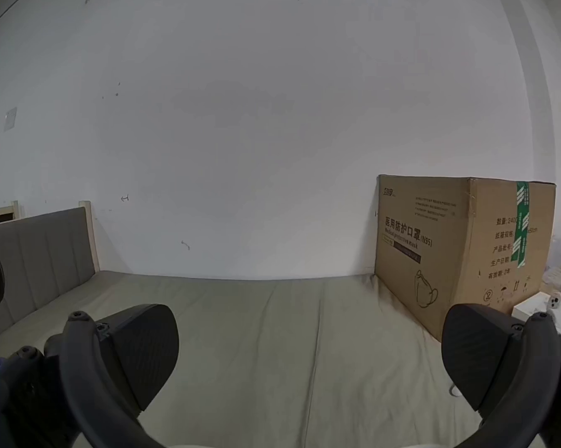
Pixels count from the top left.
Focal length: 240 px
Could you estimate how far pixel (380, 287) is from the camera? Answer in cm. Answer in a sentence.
It's about 97.6 centimeters away.
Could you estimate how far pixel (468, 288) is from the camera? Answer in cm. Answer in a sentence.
It's about 51.7 centimeters away.
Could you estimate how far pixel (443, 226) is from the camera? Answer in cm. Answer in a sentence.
It's about 58.7 centimeters away.
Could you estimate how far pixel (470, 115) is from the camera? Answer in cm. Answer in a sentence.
It's about 94.7 centimeters away.
